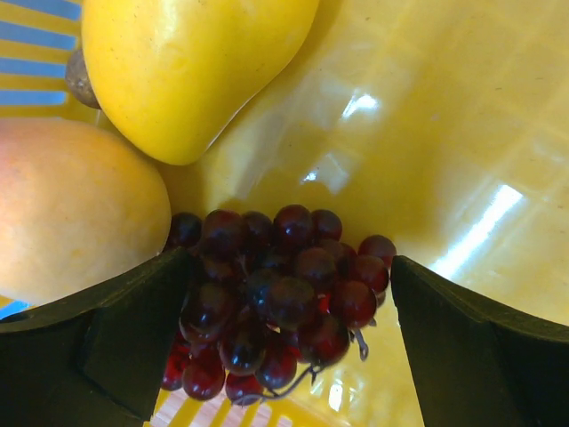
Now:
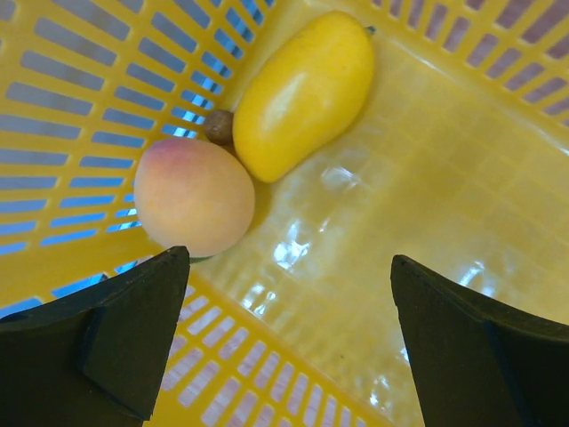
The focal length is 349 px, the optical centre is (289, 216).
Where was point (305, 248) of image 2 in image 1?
hidden
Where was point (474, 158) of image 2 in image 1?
[544, 82]
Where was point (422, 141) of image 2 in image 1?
[443, 60]
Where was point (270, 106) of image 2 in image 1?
[125, 30]
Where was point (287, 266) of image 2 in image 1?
hidden
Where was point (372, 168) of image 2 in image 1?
[356, 119]
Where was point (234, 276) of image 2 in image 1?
hidden
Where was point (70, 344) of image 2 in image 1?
on the gripper
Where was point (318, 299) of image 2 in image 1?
hidden
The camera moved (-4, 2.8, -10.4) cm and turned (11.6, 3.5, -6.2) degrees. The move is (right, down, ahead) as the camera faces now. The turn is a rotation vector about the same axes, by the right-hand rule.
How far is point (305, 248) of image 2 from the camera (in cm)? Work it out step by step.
In image 1: hidden, so can't triangulate
Depth ≈ 28.2 cm
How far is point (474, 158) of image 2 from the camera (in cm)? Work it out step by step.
In image 1: (544, 82)
Lens distortion: small
With the camera's turn undone = (544, 82) rotated by (-11.6, -3.5, 6.2) degrees = (510, 186)
Disparity in x = 510 − 474 = 36 px
Pixels from centre = 510 − 289 = 221 px
Depth = (focal length × move right − pixels from centre × move ahead) ÷ disparity = (349 × (-4) − 221 × (-10.4)) ÷ 36 = (-1396 − (-2298.4)) ÷ 36 = 902.4 ÷ 36 = 25.1 cm
